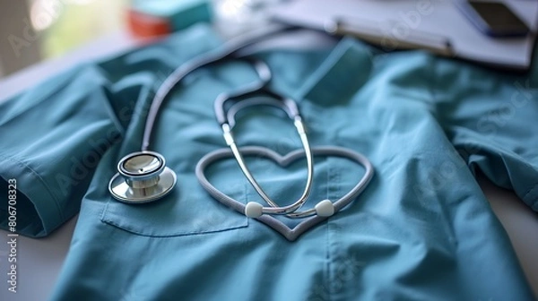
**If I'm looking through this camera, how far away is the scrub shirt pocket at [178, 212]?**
541mm

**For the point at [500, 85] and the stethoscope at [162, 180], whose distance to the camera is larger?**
the point at [500, 85]

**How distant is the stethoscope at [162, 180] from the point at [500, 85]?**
304mm

